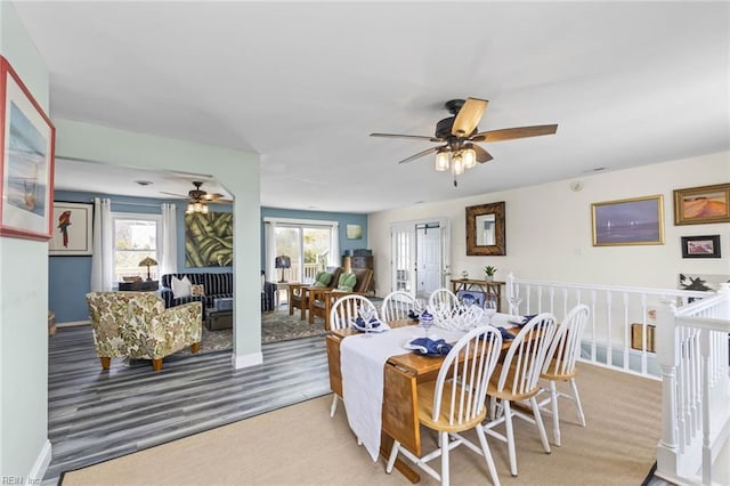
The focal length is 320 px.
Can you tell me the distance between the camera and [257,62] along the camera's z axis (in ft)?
6.20

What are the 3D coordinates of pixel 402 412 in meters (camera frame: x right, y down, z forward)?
(0.20, 0.91, 1.73)

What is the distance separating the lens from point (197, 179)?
15.9ft

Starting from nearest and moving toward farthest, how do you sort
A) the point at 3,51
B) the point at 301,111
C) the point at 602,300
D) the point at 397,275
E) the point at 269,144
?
the point at 3,51
the point at 301,111
the point at 269,144
the point at 602,300
the point at 397,275

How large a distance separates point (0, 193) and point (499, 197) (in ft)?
20.2

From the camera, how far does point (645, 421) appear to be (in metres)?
2.44

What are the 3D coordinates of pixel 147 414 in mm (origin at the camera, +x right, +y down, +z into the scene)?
(-1735, 1371, 2566)

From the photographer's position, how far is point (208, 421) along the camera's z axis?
2473 mm

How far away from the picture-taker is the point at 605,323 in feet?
14.9

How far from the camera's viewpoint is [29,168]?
5.30 feet

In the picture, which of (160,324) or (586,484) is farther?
(160,324)

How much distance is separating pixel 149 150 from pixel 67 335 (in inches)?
153

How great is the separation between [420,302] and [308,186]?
3.36 meters

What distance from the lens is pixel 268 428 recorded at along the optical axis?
2.38 meters

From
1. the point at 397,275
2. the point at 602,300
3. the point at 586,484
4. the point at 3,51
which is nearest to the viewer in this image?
the point at 3,51

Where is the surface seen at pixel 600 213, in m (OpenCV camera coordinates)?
(3.40, -0.42, 4.64)

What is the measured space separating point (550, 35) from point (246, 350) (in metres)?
3.79

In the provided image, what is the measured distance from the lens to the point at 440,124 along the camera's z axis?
94.7 inches

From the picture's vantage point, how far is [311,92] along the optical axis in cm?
226

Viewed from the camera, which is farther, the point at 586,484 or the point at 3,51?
the point at 586,484

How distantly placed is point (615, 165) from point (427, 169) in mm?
2418

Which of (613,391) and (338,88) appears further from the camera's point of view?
(613,391)

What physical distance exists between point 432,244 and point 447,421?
584cm
